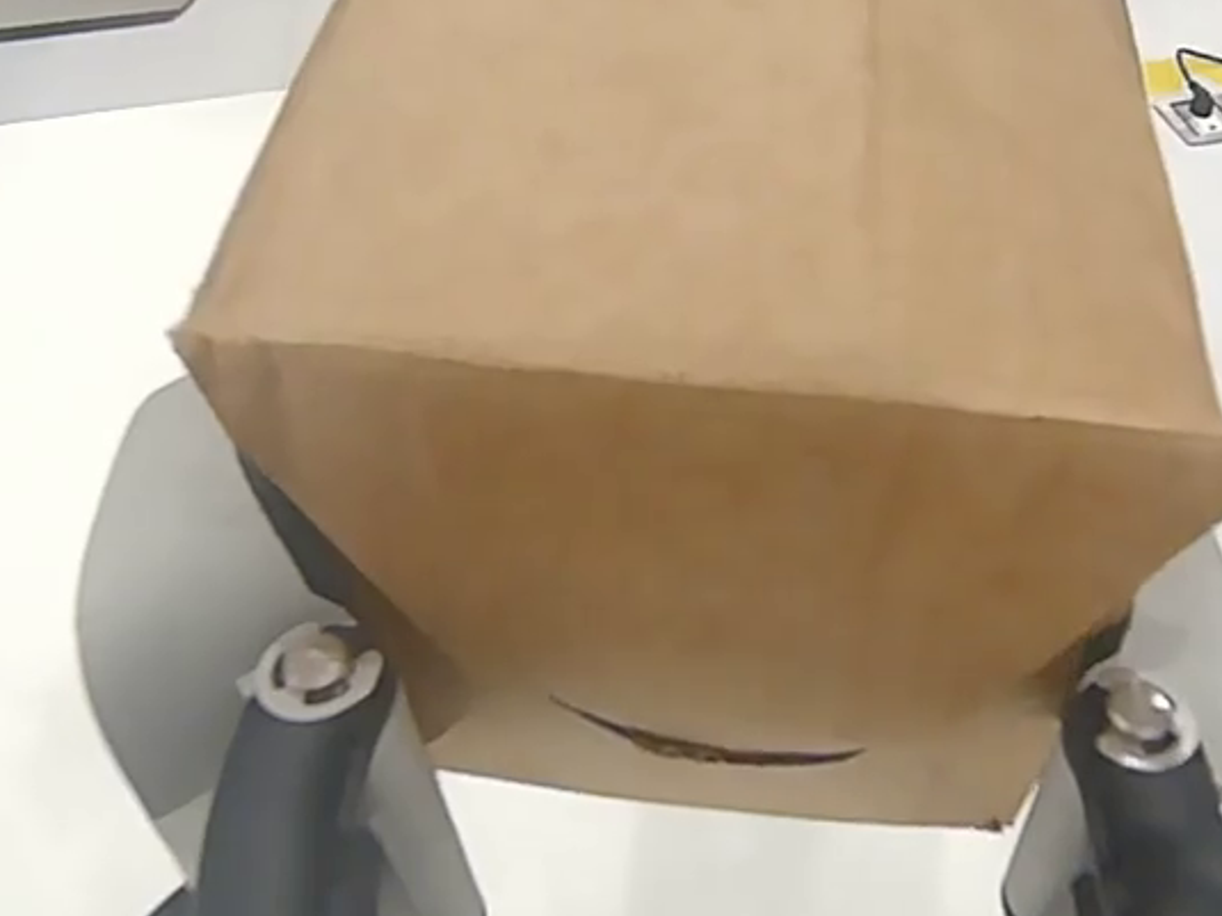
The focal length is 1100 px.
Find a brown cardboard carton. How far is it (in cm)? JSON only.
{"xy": [702, 291], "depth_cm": 7.8}
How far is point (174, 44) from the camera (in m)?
1.90
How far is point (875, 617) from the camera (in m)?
0.09
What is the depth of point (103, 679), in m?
0.09
